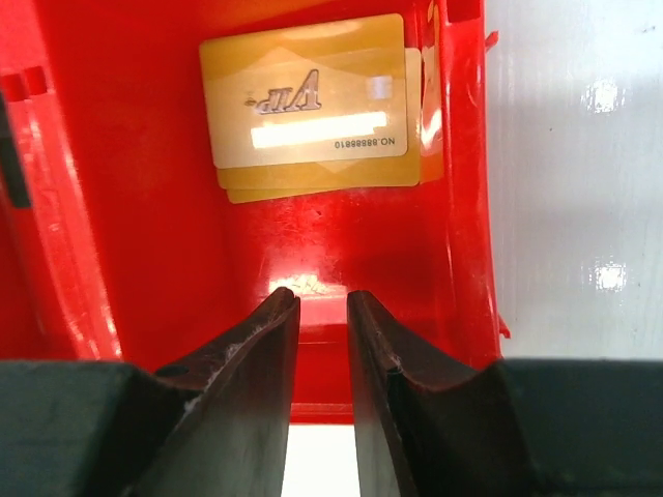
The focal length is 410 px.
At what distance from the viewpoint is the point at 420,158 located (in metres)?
0.166

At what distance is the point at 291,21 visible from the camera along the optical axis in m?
0.165

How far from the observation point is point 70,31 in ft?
0.376

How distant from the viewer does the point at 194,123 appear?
0.171 metres

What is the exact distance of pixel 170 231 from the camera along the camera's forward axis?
156 millimetres

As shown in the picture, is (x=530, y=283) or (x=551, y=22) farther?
(x=530, y=283)

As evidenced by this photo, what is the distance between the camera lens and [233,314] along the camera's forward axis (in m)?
0.198

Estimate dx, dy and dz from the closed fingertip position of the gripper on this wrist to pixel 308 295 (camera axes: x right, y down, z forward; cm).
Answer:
(-0.7, 0.5, 4.5)

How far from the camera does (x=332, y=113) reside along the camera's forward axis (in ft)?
0.552

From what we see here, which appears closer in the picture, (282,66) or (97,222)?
(97,222)

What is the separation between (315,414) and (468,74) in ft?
0.452

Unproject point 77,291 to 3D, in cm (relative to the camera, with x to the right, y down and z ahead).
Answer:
(-7.9, 1.4, 12.7)

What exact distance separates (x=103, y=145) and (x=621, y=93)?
18.7cm

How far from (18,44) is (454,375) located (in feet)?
0.454

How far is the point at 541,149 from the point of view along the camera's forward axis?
0.162 meters

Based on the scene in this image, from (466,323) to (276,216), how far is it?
0.097 metres

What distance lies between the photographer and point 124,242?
0.132 meters

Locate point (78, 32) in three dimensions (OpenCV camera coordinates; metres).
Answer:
(-0.073, -0.062, 0.116)

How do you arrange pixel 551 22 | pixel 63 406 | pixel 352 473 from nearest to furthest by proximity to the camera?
pixel 63 406 < pixel 551 22 < pixel 352 473

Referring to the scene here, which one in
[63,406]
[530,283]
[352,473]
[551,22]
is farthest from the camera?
[352,473]

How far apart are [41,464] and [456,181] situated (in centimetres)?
11.3

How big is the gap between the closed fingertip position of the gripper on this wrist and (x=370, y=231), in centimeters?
4.6

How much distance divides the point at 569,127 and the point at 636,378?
0.509 feet

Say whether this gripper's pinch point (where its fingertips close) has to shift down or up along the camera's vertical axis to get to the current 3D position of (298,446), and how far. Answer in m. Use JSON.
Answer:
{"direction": "down", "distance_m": 0.091}

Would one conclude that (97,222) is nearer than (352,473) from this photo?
Yes

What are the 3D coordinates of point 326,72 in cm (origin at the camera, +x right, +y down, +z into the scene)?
(-0.1, -7.0, 16.4)

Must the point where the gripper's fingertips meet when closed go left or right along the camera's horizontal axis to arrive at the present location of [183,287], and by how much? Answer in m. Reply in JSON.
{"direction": "left", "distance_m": 0.055}
